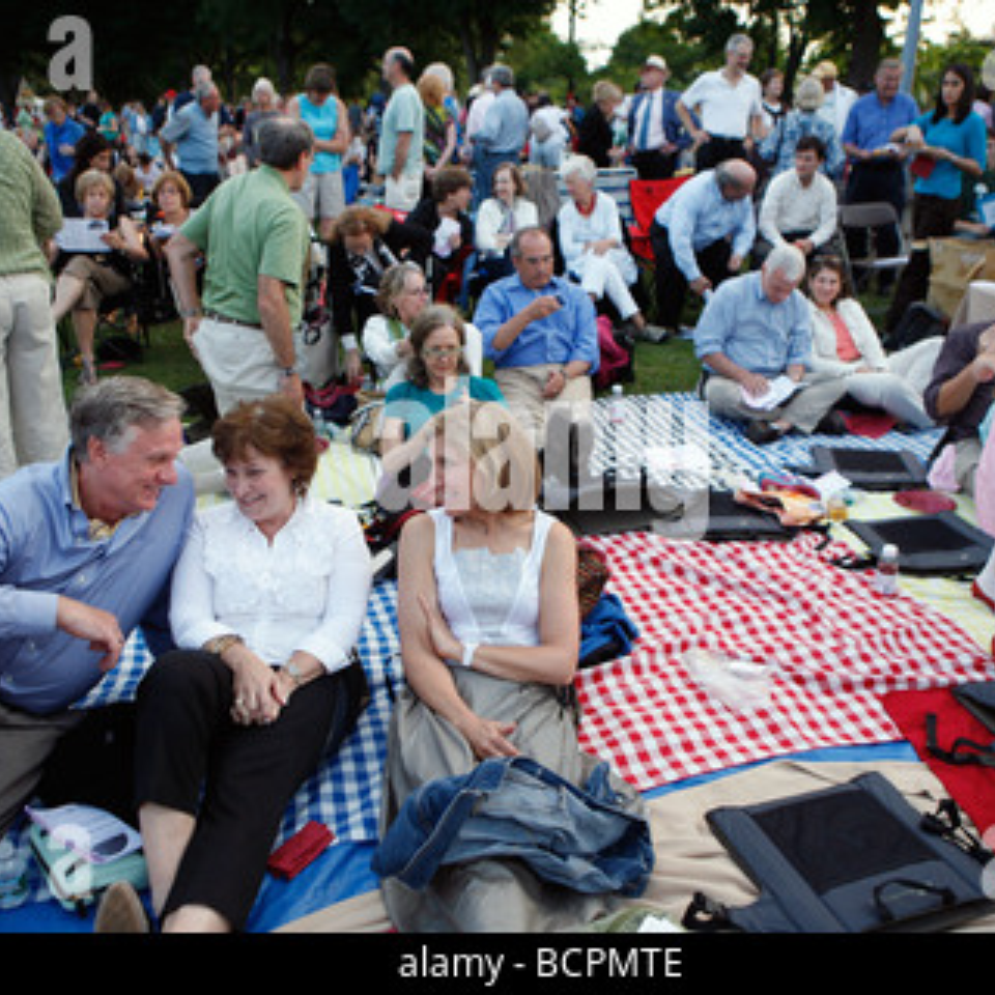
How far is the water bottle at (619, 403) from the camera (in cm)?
601.2
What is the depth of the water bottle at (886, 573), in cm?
378.9
